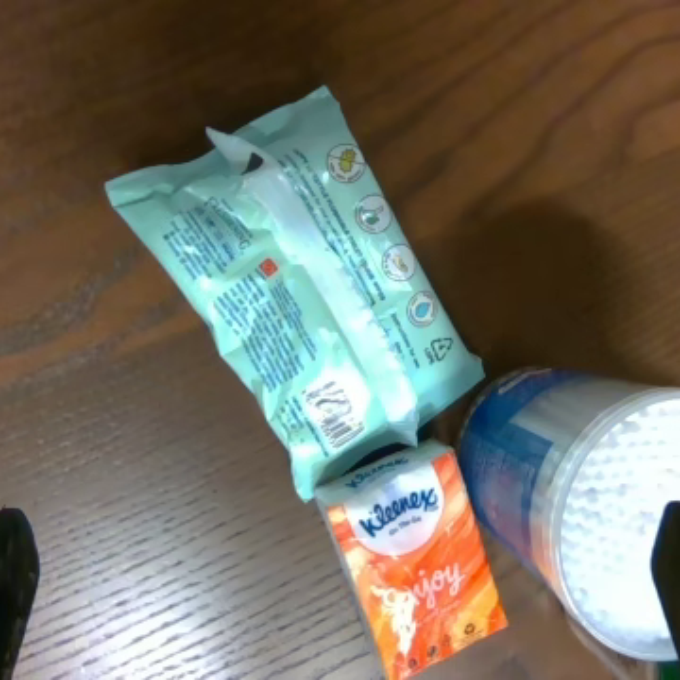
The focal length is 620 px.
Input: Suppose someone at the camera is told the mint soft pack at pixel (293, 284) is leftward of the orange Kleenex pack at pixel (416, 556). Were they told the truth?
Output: yes
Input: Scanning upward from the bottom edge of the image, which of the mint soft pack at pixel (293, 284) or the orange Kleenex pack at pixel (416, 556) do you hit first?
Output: the orange Kleenex pack
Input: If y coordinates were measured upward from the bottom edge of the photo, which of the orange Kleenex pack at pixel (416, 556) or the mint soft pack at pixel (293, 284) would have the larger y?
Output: the mint soft pack
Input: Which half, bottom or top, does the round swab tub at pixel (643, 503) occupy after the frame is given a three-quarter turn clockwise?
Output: top
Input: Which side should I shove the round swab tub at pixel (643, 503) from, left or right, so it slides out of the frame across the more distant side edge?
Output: right
